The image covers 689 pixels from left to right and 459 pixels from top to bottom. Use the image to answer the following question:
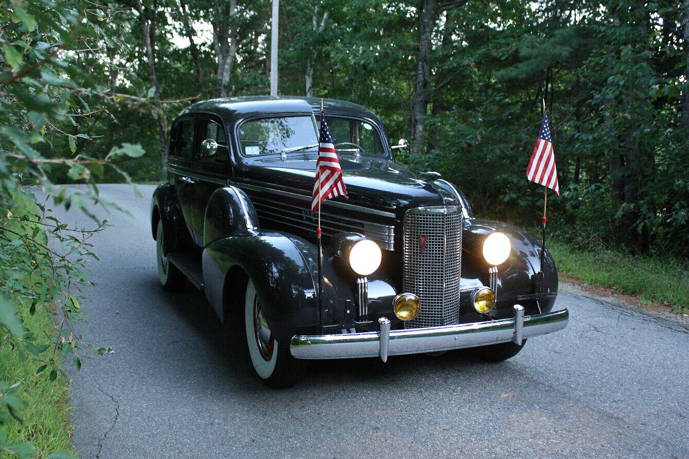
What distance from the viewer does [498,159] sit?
10238 millimetres

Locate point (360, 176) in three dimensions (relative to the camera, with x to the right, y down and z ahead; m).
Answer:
(0.12, -0.41, 4.16)

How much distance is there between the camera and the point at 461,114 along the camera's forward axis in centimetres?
1156

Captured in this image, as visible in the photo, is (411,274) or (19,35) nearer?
(19,35)

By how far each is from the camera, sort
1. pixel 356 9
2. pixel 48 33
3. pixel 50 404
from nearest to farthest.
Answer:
1. pixel 48 33
2. pixel 50 404
3. pixel 356 9

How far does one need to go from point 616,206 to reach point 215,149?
6.17 metres

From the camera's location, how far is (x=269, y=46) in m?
27.4

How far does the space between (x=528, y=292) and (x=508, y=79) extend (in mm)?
8861

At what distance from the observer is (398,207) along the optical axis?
3699 mm

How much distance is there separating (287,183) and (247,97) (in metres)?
1.51

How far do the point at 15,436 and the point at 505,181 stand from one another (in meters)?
9.41

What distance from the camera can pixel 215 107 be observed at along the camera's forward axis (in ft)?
17.8

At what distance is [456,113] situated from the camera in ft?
36.8

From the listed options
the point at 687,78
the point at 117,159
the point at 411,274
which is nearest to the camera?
the point at 117,159

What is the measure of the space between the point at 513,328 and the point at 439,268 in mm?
590

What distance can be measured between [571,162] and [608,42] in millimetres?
2273

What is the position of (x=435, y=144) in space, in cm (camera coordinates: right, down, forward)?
(196, -182, 1187)

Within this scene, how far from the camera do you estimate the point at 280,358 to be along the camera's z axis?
345cm

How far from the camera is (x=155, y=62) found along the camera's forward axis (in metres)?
27.9

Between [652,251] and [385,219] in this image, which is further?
[652,251]

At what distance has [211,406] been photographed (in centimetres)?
334

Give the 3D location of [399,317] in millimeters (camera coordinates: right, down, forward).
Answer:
(342, 548, 3464)

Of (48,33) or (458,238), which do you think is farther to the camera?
(458,238)
